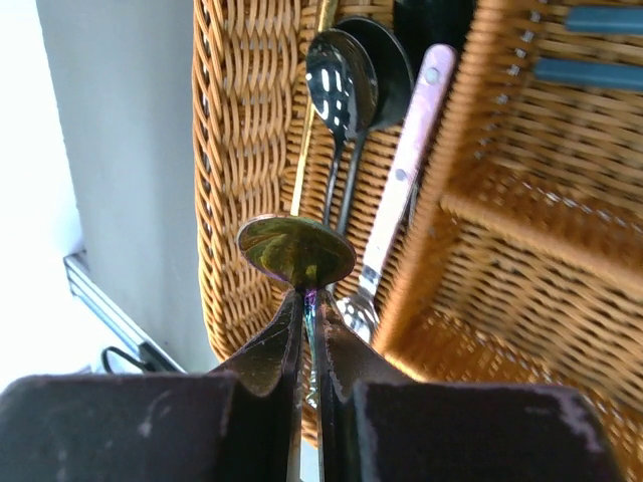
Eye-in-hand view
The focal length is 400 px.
Give me the direct distance from pixel (270, 368) to the iridescent spoon @ (296, 252).
[a] 22.8 cm [b] 3.0 cm [c] 11.5 cm [d] 5.8 cm
[d]
Give me the direct distance from pixel (261, 379) to pixel (372, 199).
[a] 16.1 cm [b] 33.5 cm
[a]
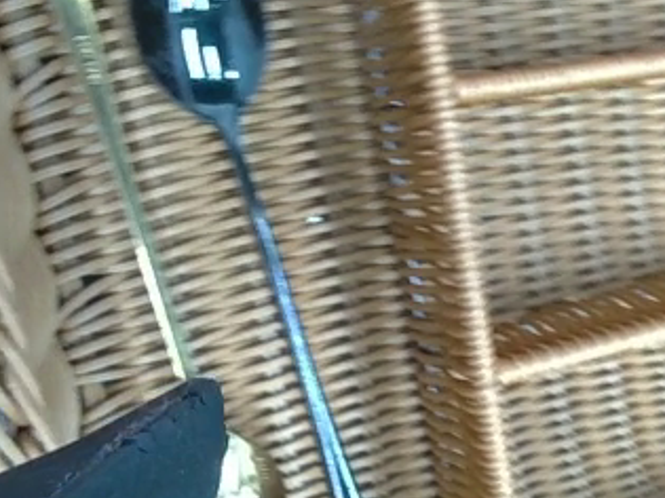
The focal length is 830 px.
Give me the direct distance from the gold spoon @ (117, 184) to the dark spoon @ (264, 237).
[a] 4.6 cm [b] 2.9 cm
[a]
Give me the direct distance from pixel (305, 406) to pixel (549, 395).
[a] 9.7 cm [b] 18.6 cm
[a]
